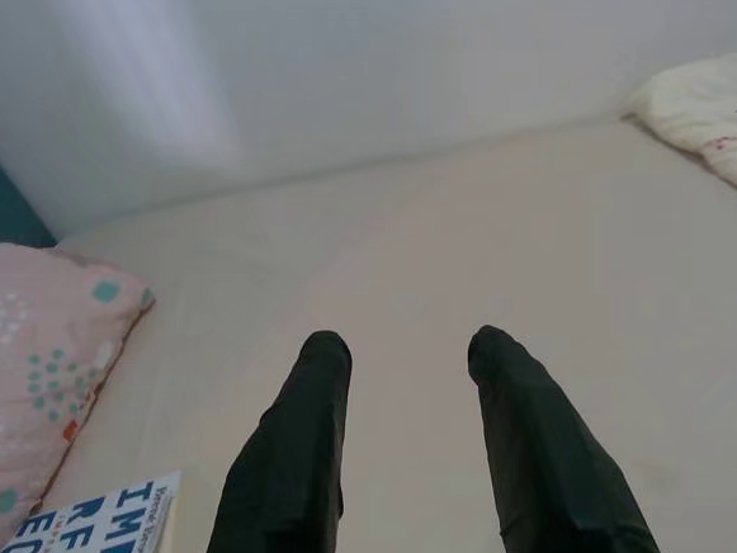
Query: Of the two, the point at (109, 476) and the point at (117, 310), which one is farther back?
Result: the point at (117, 310)
Query: Does the camera see the point at (710, 126) at a greater distance than the point at (50, 231)?
Result: no
Query: How far is the point at (110, 382) from where the picture was taken? (Unit: centimeters)
Result: about 73.6 cm
Query: Between the point at (109, 476) and the point at (110, 382), how far is it? (Unit: centimeters)
Result: about 16.3 cm
Query: How much larger is the depth of the point at (61, 395) than that of the point at (203, 501)? (Unit: centimeters)
Result: about 10.5 cm
